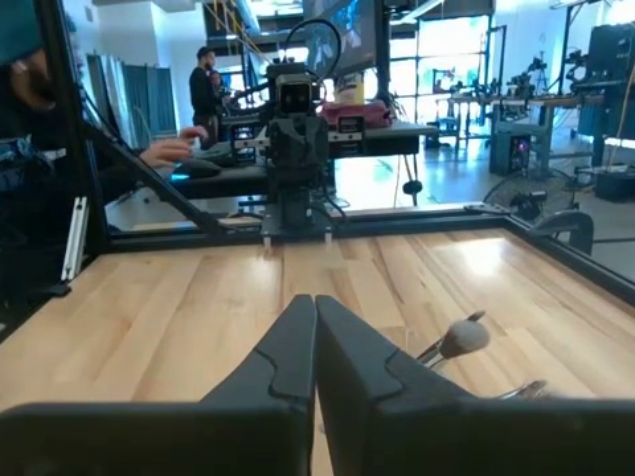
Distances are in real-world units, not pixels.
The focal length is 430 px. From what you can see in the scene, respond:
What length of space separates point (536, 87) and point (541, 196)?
7.646ft

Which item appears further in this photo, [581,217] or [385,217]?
[385,217]

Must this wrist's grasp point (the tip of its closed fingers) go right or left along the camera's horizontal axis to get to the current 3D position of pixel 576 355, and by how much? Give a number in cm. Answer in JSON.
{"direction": "right", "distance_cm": 24.1}

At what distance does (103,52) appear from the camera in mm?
4880

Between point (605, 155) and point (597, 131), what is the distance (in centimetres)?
23.1

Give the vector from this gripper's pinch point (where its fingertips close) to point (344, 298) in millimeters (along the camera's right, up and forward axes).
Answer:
(33, -57, 441)

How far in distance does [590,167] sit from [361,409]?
4.752 m

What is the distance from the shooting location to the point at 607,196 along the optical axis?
3755 mm

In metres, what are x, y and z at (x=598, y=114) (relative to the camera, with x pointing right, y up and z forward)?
(2.535, 1.123, 4.159)

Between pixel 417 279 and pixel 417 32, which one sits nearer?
pixel 417 279

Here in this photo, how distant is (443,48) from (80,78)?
4.736m

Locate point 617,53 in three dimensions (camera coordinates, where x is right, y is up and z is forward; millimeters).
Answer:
(2568, 1592, 3974)

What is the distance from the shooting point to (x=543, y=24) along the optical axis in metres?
4.500

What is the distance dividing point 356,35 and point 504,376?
90.7 cm

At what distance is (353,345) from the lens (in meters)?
0.078

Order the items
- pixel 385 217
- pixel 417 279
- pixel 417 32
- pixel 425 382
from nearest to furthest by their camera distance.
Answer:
pixel 425 382
pixel 417 279
pixel 385 217
pixel 417 32

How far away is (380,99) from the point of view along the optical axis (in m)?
1.160

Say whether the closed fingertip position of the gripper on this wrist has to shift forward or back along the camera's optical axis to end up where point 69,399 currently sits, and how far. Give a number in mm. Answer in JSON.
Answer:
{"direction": "forward", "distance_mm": 261}

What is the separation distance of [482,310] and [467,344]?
282 mm

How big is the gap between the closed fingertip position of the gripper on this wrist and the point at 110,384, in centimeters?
36.6

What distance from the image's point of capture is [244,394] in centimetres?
5.8

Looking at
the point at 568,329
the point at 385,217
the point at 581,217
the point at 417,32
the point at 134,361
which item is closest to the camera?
the point at 134,361

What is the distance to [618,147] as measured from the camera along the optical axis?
4.101m

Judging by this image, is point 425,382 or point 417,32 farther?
point 417,32

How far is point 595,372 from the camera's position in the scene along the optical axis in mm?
398

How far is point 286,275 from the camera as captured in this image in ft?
2.032

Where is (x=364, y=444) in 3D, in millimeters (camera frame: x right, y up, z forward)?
(7, -33, 69)
